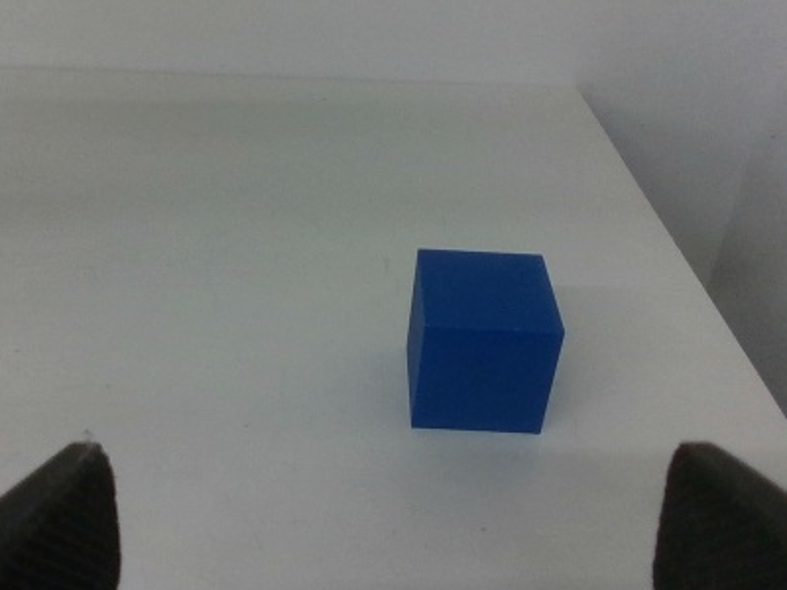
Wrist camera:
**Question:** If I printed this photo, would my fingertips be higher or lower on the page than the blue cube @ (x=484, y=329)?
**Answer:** The fingertips are lower in the photo.

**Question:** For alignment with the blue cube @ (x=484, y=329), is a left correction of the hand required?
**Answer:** No

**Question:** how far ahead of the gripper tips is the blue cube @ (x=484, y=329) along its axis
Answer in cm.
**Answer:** Estimated 18.0 cm.

